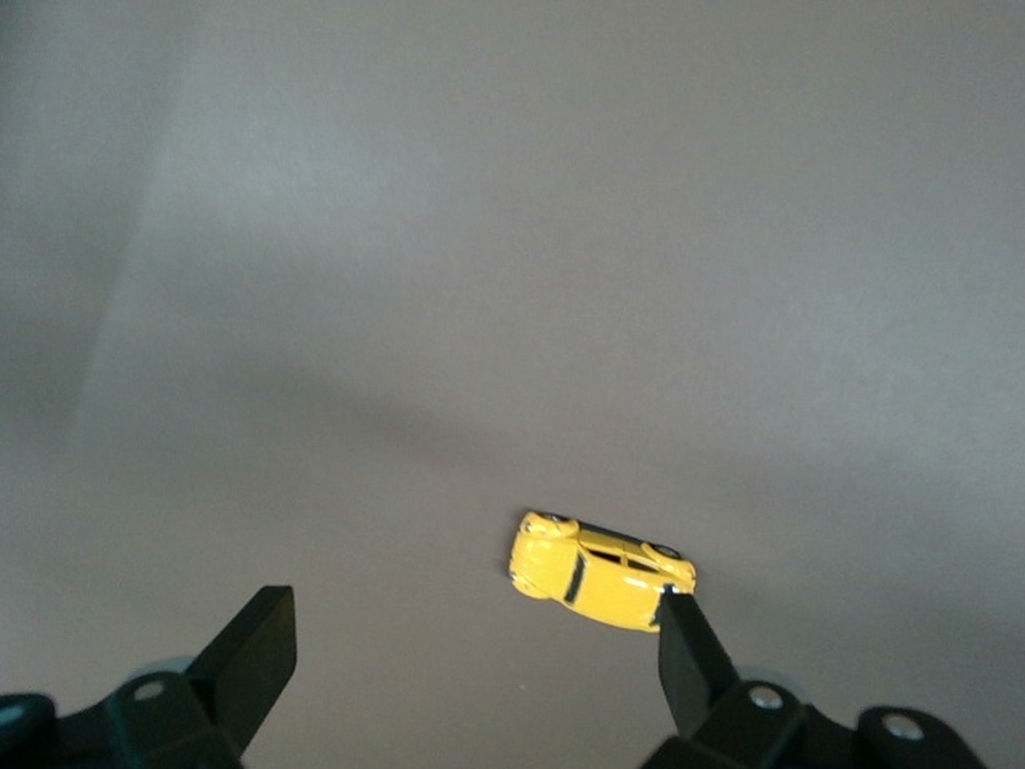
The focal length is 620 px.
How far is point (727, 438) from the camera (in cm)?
35.3
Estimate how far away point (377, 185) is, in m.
0.358
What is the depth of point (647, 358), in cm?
35.3
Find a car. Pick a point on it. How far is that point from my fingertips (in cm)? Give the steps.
Where the fingertips would meet: at (478, 626), depth ≈ 16.4 cm
Car: at (606, 575), depth ≈ 33.4 cm
Forward = object depth − fingertip depth = 33.4 − 16.4 = 17.0 cm
Right of the fingertips ≈ 5.8 cm
Down from the fingertips ≈ 3.7 cm
Straight-line distance = √(forward² + right² + down²) = √(17.0² + 5.8² + 3.7²) = 18.3 cm
